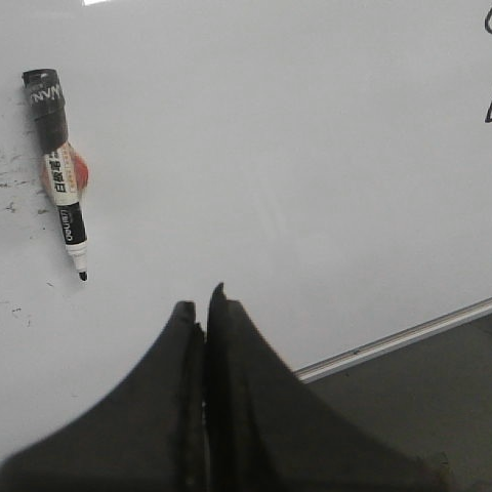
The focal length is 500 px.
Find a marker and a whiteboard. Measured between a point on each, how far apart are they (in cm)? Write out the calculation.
Marker: at (40, 82), depth ~ 29.4 cm
Whiteboard: at (297, 153), depth ~ 38.5 cm
Offset across the image ~ 16.8 cm
Depth offset = 38.5 - 29.4 = 9.1 cm
Total distance = sqrt(offset across the image**2 + depth offset**2) = sqrt(16.8**2 + 9.1**2) = 19.1 cm
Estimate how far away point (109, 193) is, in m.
0.357
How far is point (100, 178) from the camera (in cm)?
35.2
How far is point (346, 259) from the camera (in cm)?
43.3
